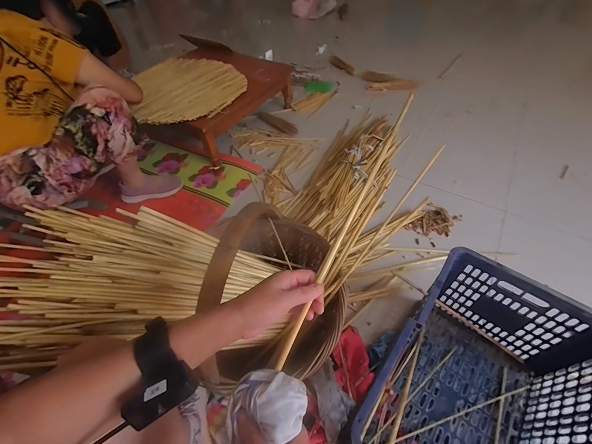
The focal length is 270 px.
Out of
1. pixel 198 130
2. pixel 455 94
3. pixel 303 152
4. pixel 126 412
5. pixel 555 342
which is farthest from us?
pixel 455 94

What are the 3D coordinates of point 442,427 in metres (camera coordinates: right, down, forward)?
(0.347, 0.488, 0.643)

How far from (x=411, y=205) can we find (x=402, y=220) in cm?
15.8

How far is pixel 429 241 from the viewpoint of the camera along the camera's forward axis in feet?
3.281

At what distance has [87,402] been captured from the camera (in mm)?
269

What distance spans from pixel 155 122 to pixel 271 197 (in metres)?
0.585

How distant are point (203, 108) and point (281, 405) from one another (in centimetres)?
119.6

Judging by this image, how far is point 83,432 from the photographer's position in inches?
10.86

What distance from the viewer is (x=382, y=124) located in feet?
4.836

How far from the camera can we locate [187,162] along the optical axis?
135.2cm

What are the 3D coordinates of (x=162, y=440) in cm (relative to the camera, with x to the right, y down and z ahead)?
(-22.7, 37.0, 46.0)

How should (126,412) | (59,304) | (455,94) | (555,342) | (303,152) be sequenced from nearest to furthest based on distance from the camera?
(126,412), (59,304), (555,342), (303,152), (455,94)

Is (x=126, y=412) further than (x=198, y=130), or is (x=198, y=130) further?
(x=198, y=130)

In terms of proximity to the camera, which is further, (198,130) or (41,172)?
(198,130)

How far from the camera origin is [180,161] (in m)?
1.361

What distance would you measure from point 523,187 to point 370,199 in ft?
2.329

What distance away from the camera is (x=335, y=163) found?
125.2cm

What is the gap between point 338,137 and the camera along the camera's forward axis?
1462mm

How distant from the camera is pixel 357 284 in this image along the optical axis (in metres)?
0.866

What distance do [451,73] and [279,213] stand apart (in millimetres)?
1793

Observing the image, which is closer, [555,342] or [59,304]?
[59,304]

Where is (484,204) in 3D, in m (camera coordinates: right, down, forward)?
(0.763, -0.071, 1.098)

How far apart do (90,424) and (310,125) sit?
148.3cm
